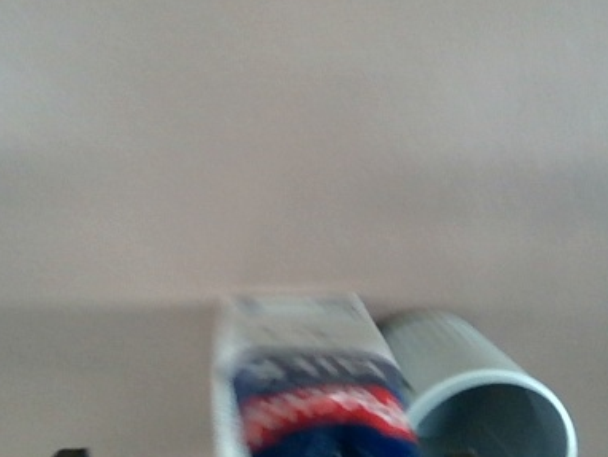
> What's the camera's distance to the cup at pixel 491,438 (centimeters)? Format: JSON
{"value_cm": 33.3}
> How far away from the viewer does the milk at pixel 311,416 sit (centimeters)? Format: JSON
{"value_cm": 19.4}
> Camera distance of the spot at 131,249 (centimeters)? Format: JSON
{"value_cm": 33.5}
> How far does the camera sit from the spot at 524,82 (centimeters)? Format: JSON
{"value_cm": 33.5}
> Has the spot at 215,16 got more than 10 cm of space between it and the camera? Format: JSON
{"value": true}
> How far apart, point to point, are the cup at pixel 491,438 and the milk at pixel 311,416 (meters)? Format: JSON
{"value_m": 0.181}
